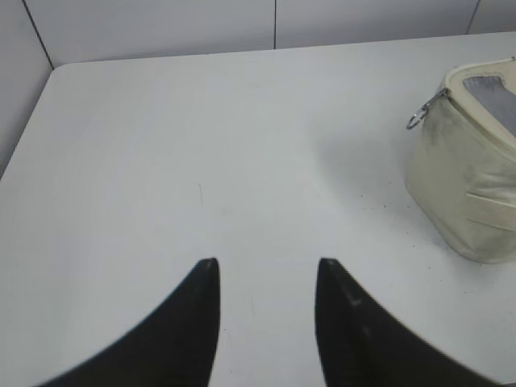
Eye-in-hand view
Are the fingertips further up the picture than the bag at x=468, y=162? no
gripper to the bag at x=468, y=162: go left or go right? right
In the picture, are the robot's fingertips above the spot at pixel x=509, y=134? no
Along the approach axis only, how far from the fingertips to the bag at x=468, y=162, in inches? ~9.1 inches
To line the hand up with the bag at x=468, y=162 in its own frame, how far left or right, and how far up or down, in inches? right by 7.0 inches, down by 1.5 inches
